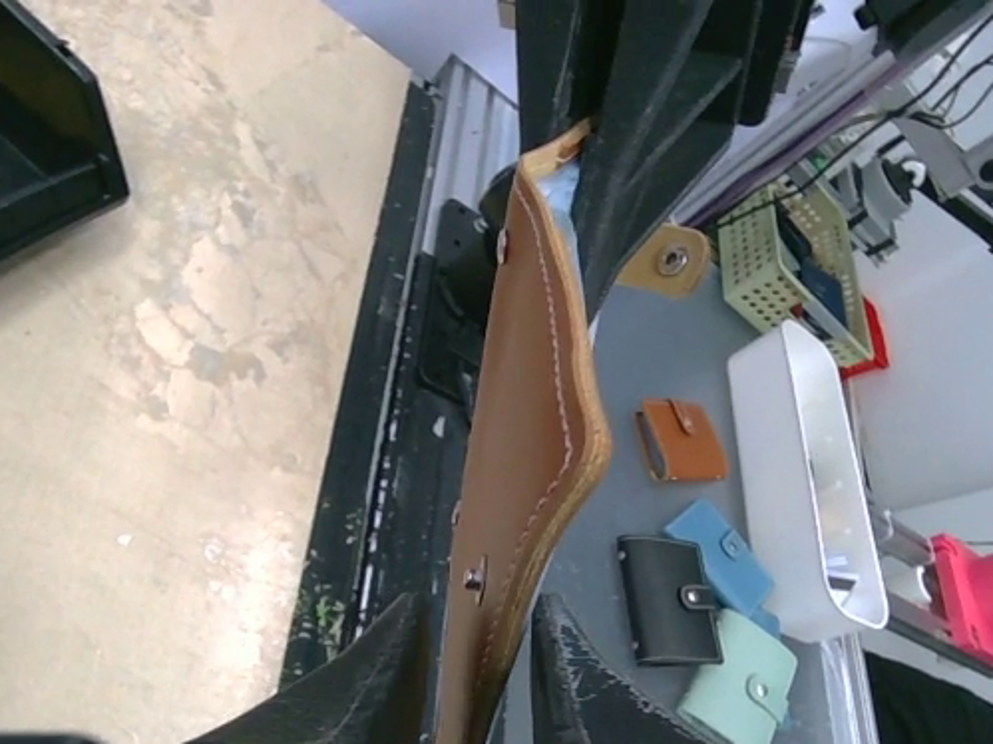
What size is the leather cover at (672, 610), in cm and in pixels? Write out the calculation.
Physical size ≈ 10.3 cm
Endpoints: (662, 540), (680, 664)
Size in pixels = sqrt((680 - 662)^2 + (664 - 540)^2) = 125 px
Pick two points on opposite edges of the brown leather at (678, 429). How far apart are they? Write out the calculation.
Physical size ≈ 8.1 cm
Endpoints: (670, 398), (691, 479)
Size in pixels = sqrt((691 - 670)^2 + (479 - 398)^2) = 84 px
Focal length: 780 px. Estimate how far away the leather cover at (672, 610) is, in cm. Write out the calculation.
Depth = focal length * physical size / size in pixels = 780 * 10.3 / 125 = 64.3 cm
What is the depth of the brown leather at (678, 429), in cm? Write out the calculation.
Depth = focal length * physical size / size in pixels = 780 * 8.1 / 84 = 75.2 cm
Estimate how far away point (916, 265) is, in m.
3.107
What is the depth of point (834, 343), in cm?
94.6
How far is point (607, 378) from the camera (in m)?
0.718
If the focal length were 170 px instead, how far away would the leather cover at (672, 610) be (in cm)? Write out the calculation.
Depth = focal length * physical size / size in pixels = 170 * 10.3 / 125 = 14.0 cm
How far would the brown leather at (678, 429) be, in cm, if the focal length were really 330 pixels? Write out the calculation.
Depth = focal length * physical size / size in pixels = 330 * 8.1 / 84 = 31.8 cm
